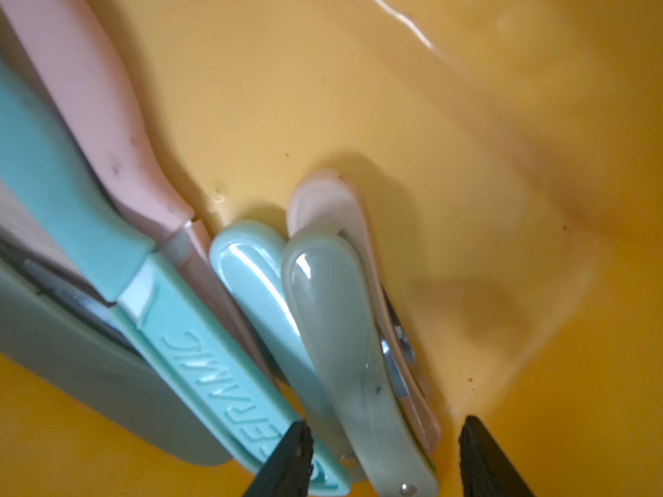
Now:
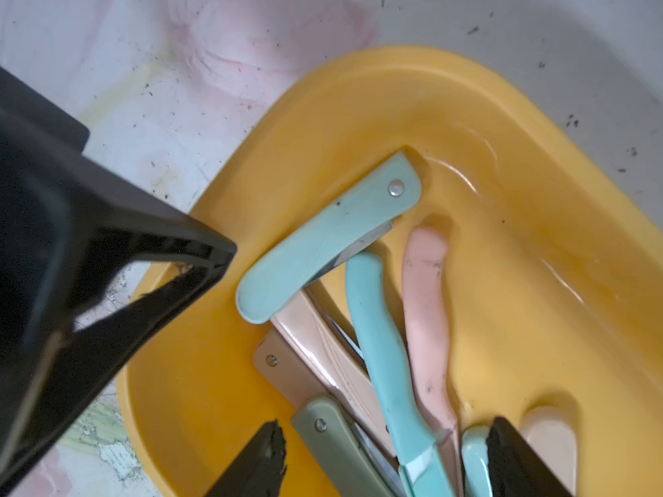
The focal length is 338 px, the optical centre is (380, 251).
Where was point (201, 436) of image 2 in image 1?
out of view
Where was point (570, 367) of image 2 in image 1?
[332, 83]
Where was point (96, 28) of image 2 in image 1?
out of view
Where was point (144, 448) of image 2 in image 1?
out of view
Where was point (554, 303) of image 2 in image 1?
out of view
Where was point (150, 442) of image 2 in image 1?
out of view
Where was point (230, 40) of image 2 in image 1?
out of view
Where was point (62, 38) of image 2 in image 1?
out of view
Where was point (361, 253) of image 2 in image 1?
out of view
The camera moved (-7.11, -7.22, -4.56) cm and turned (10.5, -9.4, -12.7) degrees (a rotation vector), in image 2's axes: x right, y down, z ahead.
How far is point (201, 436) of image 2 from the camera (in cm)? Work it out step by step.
Match in image 1: out of view, so can't triangulate
Depth by eye ~ 13.2 cm
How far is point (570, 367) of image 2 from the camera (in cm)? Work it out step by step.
Match in image 1: (332, 83)
Lens distortion: small, but non-square pixels can throw off triangulation
Depth by eye ~ 14.5 cm
